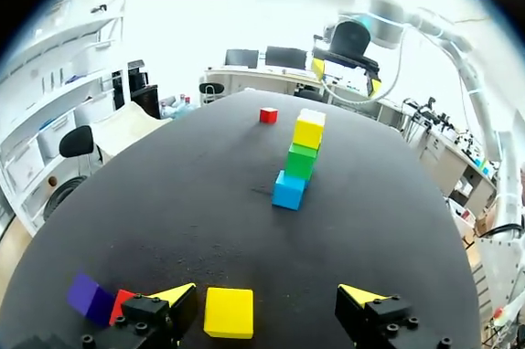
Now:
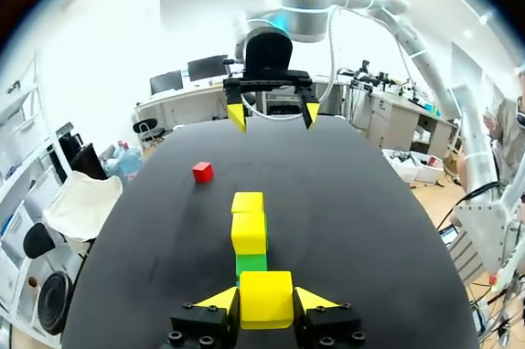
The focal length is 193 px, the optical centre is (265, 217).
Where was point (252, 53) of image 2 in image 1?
[339, 34]
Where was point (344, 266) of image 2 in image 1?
[374, 209]
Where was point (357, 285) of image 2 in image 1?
[383, 227]
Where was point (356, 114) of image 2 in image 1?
[410, 146]
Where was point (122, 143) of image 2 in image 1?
[184, 97]
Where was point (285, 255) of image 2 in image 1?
[325, 182]
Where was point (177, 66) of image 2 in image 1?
[257, 46]
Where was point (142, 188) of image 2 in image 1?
[207, 113]
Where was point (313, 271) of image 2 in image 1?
[346, 201]
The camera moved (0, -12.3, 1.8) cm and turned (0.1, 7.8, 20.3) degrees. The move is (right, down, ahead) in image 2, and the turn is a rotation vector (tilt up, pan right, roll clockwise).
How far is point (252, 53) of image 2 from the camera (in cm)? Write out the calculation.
Same point in image 1: (339, 34)
Lens distortion: too large to triangulate
Depth by eye ≈ 20.0 cm
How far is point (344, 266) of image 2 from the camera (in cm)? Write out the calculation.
Same point in image 1: (374, 209)
Lens distortion: too large to triangulate
Depth by eye ≈ 24.0 cm
